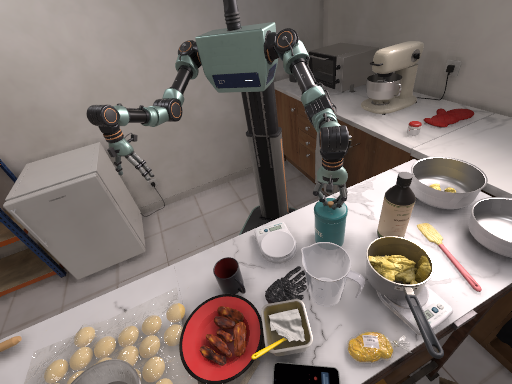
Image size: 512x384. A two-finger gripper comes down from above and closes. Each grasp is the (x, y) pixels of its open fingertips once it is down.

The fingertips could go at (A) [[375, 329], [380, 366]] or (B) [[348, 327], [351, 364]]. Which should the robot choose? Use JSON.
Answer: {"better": "A", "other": "off_balance"}

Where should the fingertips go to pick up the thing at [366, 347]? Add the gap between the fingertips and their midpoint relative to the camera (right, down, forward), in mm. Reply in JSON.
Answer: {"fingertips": [[369, 329], [375, 367]], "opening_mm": 90, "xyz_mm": [300, 400, 664]}

